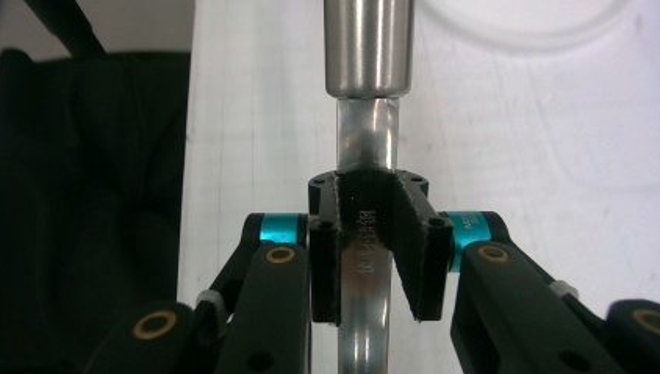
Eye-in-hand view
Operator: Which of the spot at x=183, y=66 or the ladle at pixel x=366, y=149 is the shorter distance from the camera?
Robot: ladle at pixel x=366, y=149
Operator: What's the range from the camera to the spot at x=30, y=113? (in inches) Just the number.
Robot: 14.7
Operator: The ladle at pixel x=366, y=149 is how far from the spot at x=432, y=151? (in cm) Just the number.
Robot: 16.8
